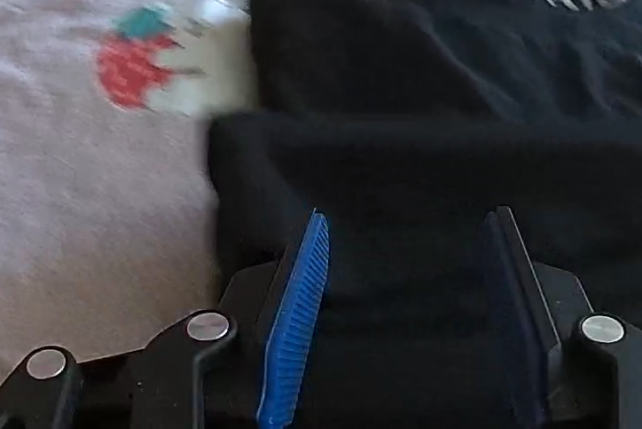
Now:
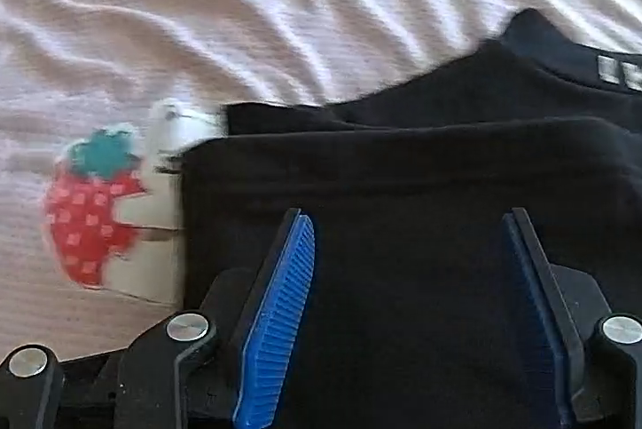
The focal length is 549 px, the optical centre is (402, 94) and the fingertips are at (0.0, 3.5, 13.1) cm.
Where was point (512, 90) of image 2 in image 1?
out of view
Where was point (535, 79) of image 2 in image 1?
out of view
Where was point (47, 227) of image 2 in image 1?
[96, 74]
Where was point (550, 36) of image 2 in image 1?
out of view
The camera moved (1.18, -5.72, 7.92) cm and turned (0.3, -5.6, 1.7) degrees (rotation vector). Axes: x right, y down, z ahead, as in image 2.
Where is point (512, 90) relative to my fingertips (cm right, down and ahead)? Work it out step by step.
Same point in image 1: out of view, so can't triangulate
Depth by eye ≈ 23.1 cm
Right of the camera = (x - centre x) × depth / focal length = (512 - 402) × 23.1 / 549 = 4.6 cm
Down from the camera = (y - centre y) × depth / focal length = (90 - 94) × 23.1 / 549 = -0.2 cm
Offset = (right, down, depth) - fingertips = (4.6, -0.2, 23.1) - (0.0, 3.5, 13.1) = (4.6, -3.7, 10.0) cm
Between the fingers? no
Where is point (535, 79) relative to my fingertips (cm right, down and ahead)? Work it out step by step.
Same point in image 1: out of view, so can't triangulate
Depth by eye ≈ 23.4 cm
Right of the camera = (x - centre x) × depth / focal length = (535 - 402) × 23.4 / 549 = 5.7 cm
Down from the camera = (y - centre y) × depth / focal length = (79 - 94) × 23.4 / 549 = -0.6 cm
Offset = (right, down, depth) - fingertips = (5.7, -0.6, 23.4) - (0.0, 3.5, 13.1) = (5.7, -4.1, 10.3) cm
Between the fingers? no
